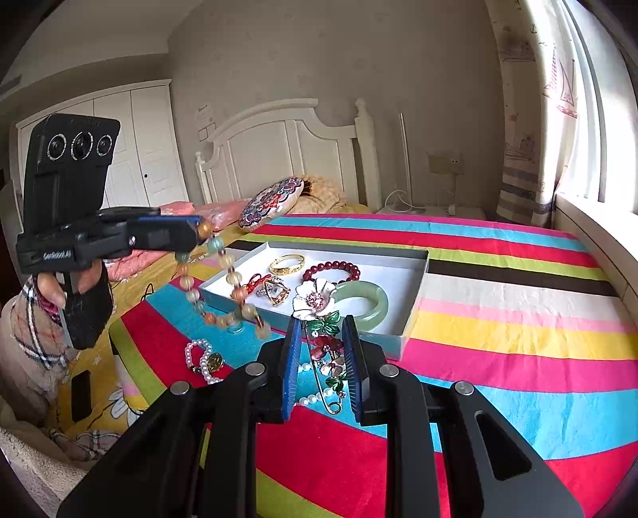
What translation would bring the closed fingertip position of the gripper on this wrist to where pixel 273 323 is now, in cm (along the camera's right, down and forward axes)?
(-5.4, 3.1, 13.9)

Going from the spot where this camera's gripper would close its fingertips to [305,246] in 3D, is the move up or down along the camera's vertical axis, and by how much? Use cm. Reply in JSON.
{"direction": "up", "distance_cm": 6.7}

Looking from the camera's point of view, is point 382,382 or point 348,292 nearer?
point 382,382

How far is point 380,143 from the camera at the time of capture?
1100mm

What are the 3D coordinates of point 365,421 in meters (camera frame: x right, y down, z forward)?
(0.014, 0.050, 0.066)

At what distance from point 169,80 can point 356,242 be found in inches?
108.03

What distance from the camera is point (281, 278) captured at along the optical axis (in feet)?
1.25

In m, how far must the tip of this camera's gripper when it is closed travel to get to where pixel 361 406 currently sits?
0.06

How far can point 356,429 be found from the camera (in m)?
0.15

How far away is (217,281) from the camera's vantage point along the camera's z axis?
14.32 inches

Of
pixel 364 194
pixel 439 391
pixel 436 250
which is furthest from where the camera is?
pixel 364 194

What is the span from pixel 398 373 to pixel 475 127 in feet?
3.90

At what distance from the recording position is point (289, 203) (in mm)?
1072

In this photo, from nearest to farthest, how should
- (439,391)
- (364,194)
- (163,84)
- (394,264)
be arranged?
1. (439,391)
2. (394,264)
3. (364,194)
4. (163,84)

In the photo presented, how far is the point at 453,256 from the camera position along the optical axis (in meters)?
0.35

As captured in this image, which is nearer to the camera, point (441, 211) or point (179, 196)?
point (441, 211)

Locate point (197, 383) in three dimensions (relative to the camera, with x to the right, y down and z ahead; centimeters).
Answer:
(-12.8, 12.4, 21.1)

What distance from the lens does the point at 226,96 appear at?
4.715 ft

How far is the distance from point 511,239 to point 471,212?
2.202 feet

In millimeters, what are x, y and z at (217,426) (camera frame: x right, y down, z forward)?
(-28, 44, 51)

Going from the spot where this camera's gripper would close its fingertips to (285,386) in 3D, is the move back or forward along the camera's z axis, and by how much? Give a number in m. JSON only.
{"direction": "back", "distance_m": 0.054}

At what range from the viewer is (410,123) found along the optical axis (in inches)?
38.19

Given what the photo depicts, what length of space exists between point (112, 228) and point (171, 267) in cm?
106.8

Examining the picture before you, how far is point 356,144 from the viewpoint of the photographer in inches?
45.19

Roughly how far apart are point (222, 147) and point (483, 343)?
1.94 metres

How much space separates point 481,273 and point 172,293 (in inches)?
20.56

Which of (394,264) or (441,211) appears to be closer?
(394,264)
